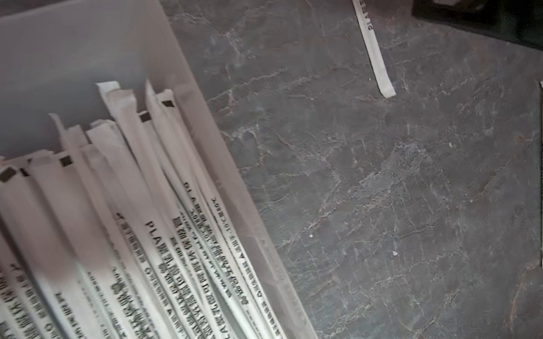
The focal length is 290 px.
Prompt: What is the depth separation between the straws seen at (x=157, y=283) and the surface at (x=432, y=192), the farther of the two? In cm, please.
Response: 13.6cm

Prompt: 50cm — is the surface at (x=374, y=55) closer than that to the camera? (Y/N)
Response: Y

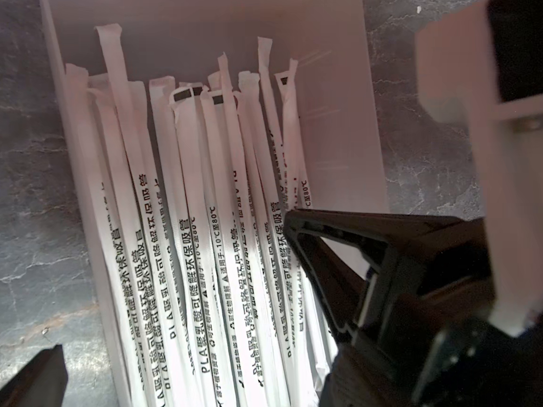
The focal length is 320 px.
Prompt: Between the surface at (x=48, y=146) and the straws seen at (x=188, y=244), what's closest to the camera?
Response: the surface at (x=48, y=146)

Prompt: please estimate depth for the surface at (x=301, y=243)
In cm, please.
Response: 19.5cm

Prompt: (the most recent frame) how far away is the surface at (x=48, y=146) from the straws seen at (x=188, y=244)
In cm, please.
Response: 9.6cm

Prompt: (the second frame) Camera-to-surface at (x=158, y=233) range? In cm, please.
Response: 17.7cm

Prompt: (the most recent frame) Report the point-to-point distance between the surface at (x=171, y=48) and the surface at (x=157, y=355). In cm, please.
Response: 17.4cm

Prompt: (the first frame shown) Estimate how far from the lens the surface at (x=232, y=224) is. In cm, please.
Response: 22.2cm

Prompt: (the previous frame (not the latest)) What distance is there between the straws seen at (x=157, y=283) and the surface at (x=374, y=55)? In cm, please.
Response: 28.3cm

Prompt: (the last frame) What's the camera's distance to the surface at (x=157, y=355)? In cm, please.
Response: 18.0cm

